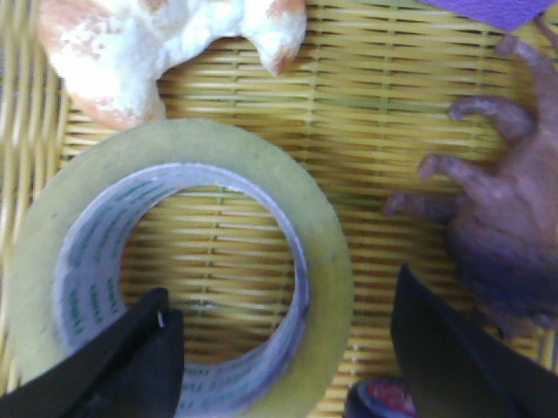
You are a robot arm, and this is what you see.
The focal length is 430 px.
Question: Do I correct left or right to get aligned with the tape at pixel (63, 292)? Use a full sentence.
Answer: For alignment with the tape at pixel (63, 292), the direction of travel is left.

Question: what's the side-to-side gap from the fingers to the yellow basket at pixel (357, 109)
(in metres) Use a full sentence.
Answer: The side offset from the fingertips to the yellow basket at pixel (357, 109) works out to 0.032 m right.

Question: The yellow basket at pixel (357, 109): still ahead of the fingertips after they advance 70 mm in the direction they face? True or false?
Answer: true

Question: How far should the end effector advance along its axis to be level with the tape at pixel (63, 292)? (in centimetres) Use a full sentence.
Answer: Only counting the approach direction, the tape at pixel (63, 292) is forward of the fingertip plane by 2.1 cm.

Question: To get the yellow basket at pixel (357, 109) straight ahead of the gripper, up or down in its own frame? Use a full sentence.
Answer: For pointing at the yellow basket at pixel (357, 109), the required vertical shift in the gripper frame is up.

